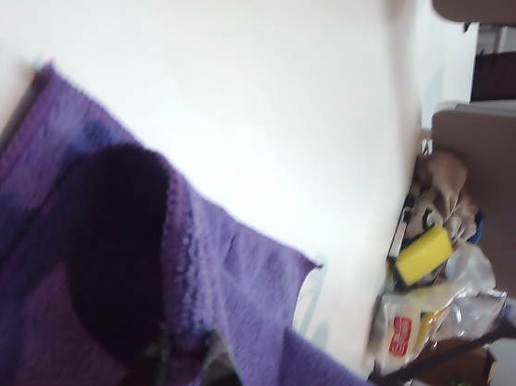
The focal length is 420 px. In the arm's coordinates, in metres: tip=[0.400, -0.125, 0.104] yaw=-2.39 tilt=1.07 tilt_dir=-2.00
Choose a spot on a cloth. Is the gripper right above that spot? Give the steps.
Cloth: at (84, 249)
Going straight down, the gripper lands at: (181, 341)
Error right in the image ≈ 0.020 m (as if seen from straight overhead; perspective puts the point's pixel left of the landing spot)
Error up in the image ≈ 0.005 m
Image right, in the arm's axes = (cos(yaw), sin(yaw)) = (cos(-2.39), sin(-2.39)) = (-0.731, -0.683)
Image up, in the arm's axes = (-sin(yaw), cos(yaw)) = (0.683, -0.731)
Move = error right × image right + error up × image up = 0.020 × (-0.731, -0.683) + 0.005 × (0.683, -0.731) = (-0.011, -0.017) m
Goal = tip + move = (0.400, -0.125) + (-0.011, -0.017) = (0.389, -0.142) m
Distance to move = √((-0.011)² + (-0.017)²) = 0.02025 m
Lined up (within 0.02 m)? 0.02025 ≥ 0.02, so no
